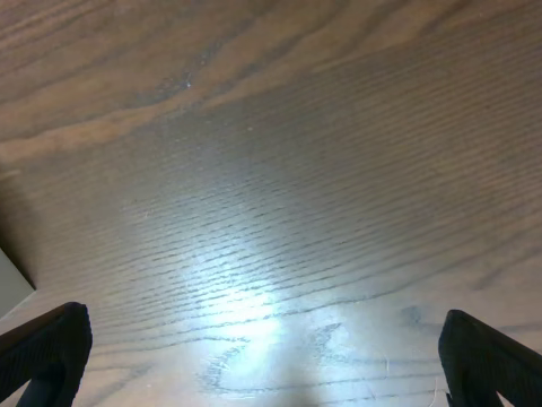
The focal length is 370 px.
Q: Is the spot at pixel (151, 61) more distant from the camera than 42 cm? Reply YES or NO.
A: NO
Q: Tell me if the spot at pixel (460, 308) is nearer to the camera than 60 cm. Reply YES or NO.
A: YES
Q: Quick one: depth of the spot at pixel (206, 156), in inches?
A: Roughly 9.7 in
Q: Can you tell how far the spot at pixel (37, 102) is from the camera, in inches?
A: Roughly 9.5 in
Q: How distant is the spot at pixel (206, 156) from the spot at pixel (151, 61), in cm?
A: Roughly 6.9 cm
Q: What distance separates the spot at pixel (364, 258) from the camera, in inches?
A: Roughly 10.5 in
